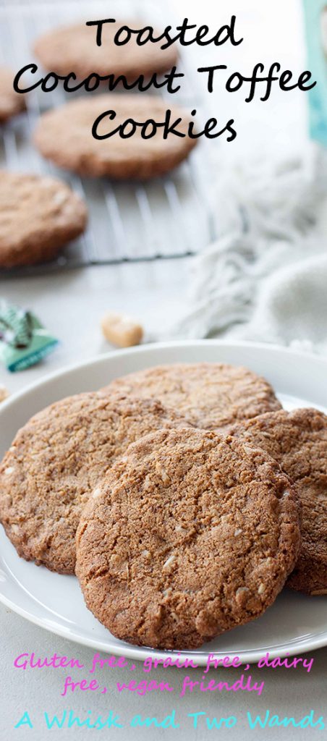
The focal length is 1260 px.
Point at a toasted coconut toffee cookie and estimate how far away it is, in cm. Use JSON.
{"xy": [185, 540], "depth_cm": 42.1}
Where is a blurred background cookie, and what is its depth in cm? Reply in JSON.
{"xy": [202, 391], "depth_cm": 50.8}
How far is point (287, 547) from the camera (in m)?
0.415
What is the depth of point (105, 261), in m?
0.679
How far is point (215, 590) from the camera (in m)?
0.411
